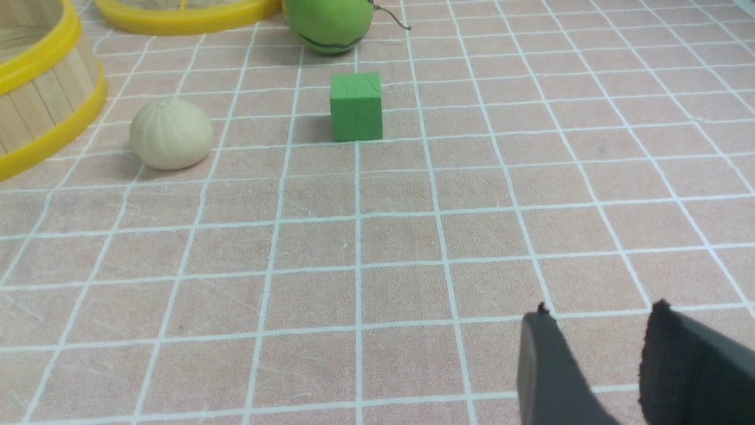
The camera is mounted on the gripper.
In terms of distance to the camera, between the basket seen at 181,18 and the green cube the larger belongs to the basket.
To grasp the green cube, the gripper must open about 3.5cm.
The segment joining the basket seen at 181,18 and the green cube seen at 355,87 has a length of 24.2cm.
